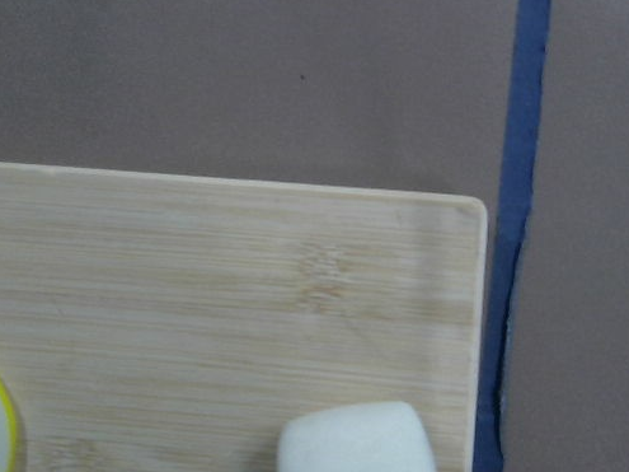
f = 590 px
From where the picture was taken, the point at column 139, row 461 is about 0.16 m away.
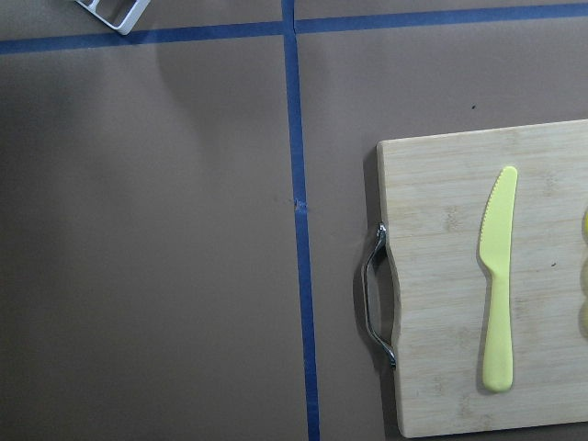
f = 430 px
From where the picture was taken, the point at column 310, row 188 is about 0.33 m away.
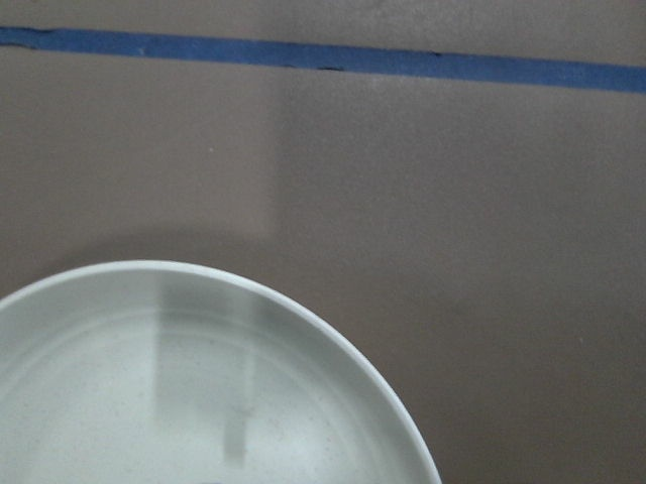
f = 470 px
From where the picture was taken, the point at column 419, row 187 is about 0.17 m away.
